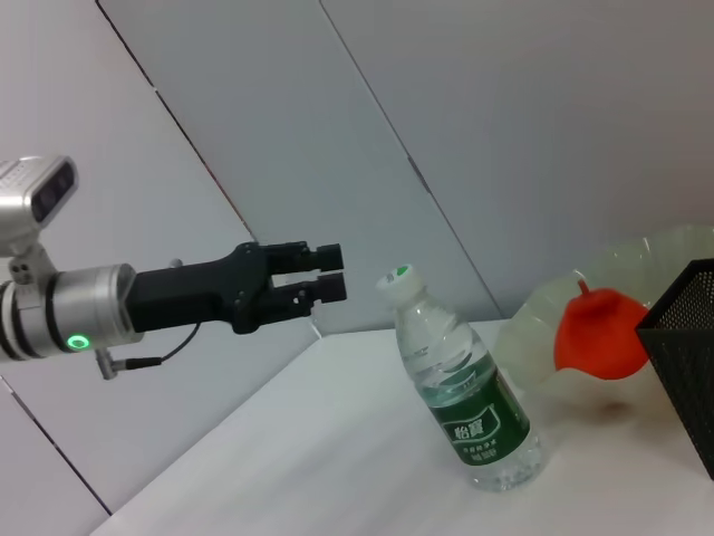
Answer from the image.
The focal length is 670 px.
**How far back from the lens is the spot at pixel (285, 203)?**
97.1 centimetres

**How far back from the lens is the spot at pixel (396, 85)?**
70.8 centimetres

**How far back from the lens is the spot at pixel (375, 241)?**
88.7 centimetres

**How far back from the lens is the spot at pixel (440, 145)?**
71.6 centimetres

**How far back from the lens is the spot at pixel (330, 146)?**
83.4 centimetres

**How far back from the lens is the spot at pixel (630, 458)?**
45.9 centimetres

